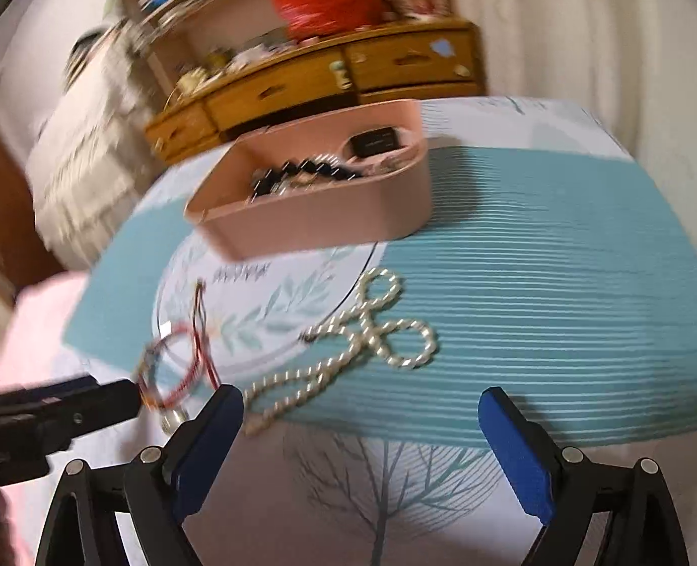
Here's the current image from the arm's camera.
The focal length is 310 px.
est. distance pixel (342, 471) to pixel (250, 508) (inches): 2.0
pixel (342, 471) z distance from camera (inches): 4.7
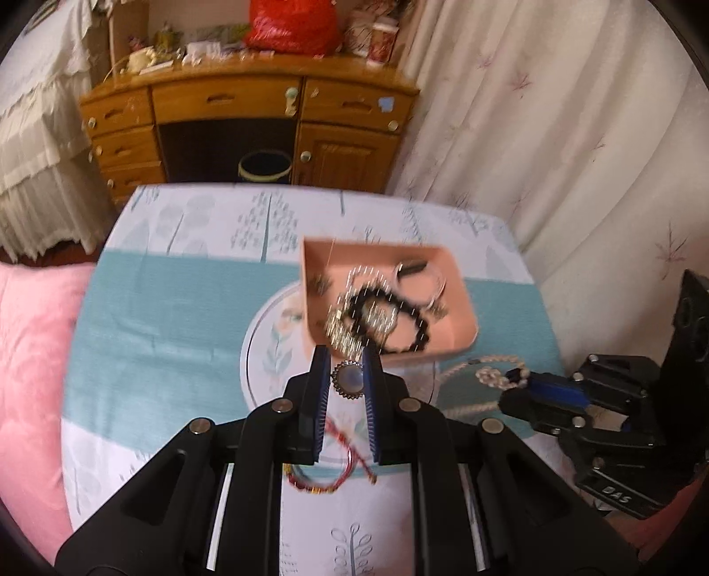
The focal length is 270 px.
est. distance pixel (288, 94) to pixel (352, 481) (inches): 38.8
pixel (347, 228) z distance from camera (inches): 14.6
